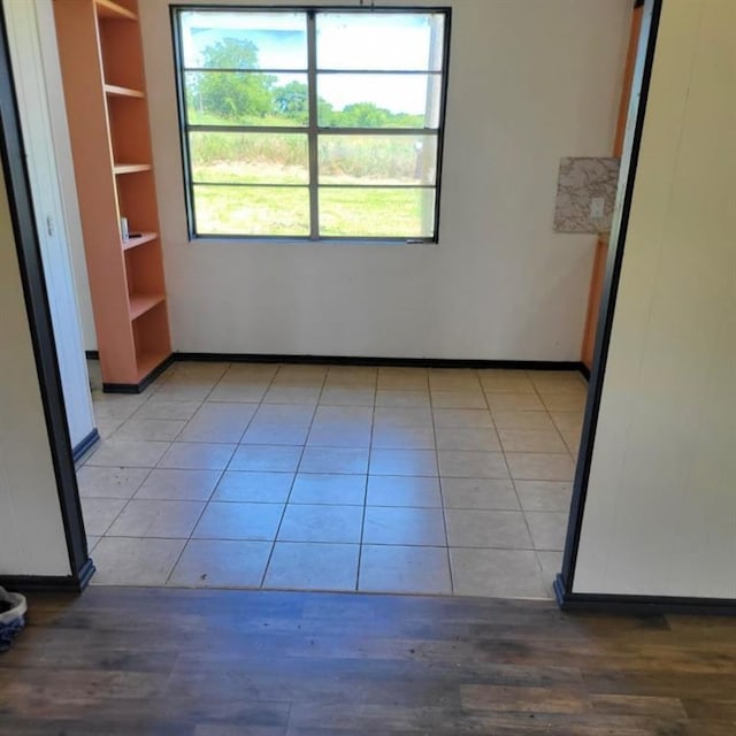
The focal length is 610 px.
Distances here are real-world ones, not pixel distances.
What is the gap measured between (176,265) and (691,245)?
332cm

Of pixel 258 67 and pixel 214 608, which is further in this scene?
pixel 258 67

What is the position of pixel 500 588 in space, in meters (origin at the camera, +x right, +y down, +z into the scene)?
(0.46, 0.77, 2.12)

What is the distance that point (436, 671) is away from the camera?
1782mm

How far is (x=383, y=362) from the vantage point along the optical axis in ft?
14.1

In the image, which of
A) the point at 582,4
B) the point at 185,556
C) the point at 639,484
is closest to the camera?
the point at 639,484

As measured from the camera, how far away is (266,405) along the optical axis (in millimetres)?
3627

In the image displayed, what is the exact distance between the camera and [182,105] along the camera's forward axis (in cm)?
380

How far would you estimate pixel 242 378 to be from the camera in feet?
13.3

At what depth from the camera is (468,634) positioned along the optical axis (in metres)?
1.92

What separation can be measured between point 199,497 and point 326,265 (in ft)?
6.42

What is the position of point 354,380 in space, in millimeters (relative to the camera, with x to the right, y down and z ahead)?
(-88, 80, 4051)

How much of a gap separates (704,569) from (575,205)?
256cm

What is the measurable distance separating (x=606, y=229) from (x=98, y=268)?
3.11 metres

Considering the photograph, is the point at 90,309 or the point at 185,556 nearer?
the point at 185,556

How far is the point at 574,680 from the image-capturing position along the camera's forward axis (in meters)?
1.76

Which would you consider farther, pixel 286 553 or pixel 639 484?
pixel 286 553

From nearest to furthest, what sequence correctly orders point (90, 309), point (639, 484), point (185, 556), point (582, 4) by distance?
point (639, 484), point (185, 556), point (582, 4), point (90, 309)

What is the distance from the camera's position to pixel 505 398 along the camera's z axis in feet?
12.4

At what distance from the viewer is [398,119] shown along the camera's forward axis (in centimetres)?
382

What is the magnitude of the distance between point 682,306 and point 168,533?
1.97 meters

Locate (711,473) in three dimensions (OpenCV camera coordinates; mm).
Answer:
(1043, 320, 1851)

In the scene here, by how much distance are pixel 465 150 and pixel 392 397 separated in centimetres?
161
